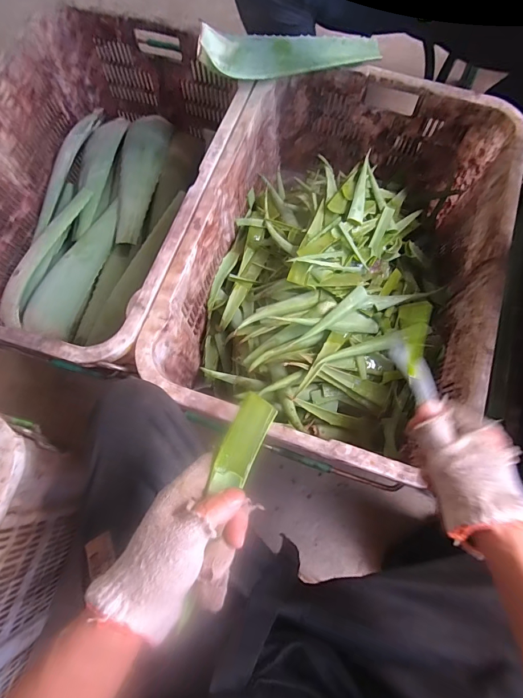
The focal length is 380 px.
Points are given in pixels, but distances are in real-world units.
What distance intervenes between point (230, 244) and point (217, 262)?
0.266 ft

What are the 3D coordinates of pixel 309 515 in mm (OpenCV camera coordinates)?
(103, 362, 825)

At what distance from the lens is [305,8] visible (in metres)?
0.75

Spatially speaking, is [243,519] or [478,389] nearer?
[243,519]

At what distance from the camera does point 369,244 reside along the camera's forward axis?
0.69 metres

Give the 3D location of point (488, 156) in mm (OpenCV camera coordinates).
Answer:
(435, -368, 728)

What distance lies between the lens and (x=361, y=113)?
0.78 meters

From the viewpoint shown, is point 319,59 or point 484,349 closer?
point 484,349

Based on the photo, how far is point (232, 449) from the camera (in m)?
0.31

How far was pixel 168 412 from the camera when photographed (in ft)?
1.44

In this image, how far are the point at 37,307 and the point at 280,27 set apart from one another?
2.513ft

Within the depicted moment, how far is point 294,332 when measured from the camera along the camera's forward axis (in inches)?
25.16

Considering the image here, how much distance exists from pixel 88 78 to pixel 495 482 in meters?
1.13

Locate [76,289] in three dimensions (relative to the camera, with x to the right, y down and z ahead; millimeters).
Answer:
(-401, -129, 821)

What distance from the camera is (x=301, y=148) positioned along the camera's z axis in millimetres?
892

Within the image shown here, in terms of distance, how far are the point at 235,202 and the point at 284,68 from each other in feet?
0.80

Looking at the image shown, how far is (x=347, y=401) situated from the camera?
2.116 ft

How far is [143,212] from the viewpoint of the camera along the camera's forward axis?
856 millimetres

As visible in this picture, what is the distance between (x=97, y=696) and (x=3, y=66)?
970 millimetres

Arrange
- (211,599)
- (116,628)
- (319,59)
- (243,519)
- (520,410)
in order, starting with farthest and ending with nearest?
(319,59) → (520,410) → (243,519) → (211,599) → (116,628)

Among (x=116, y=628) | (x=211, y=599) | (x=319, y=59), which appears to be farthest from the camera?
(x=319, y=59)

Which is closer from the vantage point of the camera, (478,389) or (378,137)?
(478,389)

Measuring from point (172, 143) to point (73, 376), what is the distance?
1.976 ft
